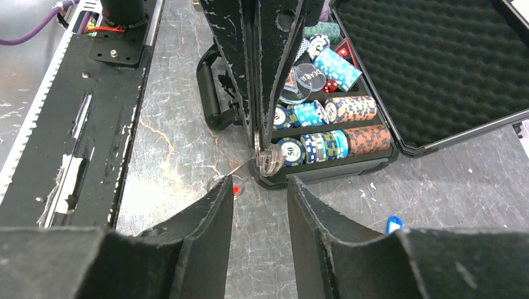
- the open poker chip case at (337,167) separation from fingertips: 0.221 m.
